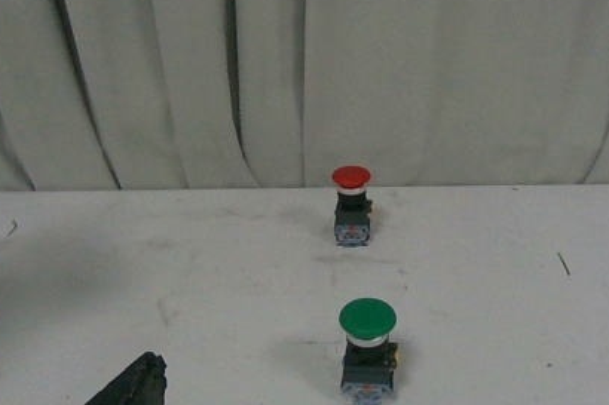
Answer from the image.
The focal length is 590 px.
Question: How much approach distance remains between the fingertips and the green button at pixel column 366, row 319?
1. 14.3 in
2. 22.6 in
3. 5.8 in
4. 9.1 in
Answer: 4

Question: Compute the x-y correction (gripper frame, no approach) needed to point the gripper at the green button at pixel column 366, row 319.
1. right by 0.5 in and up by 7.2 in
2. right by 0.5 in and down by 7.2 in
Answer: 2

